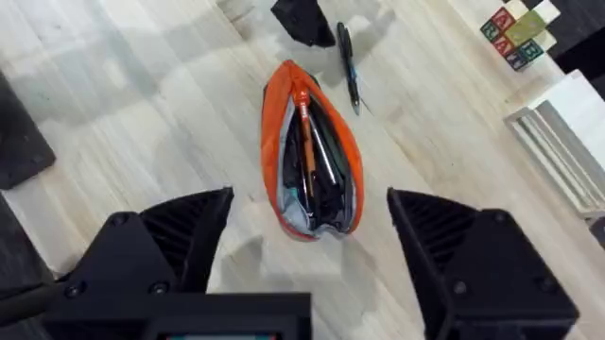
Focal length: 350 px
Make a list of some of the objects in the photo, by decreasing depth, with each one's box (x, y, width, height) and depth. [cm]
wooden letter block: [480, 20, 20, 22], 54.4 cm
wooden letter block: [493, 35, 21, 22], 54.1 cm
wooden letter block: [505, 50, 22, 21], 53.8 cm
wooden letter block: [492, 7, 23, 24], 51.8 cm
black pen: [337, 22, 23, 93], 51.4 cm
wooden letter block: [518, 40, 26, 22], 51.0 cm
wooden letter block: [504, 10, 42, 36], 48.8 cm
orange pencil case: [261, 60, 103, 181], 43.0 cm
black plastic part: [0, 74, 55, 116], 41.9 cm
black plastic part: [271, 0, 65, 47], 40.0 cm
orange pen: [293, 78, 23, 119], 38.7 cm

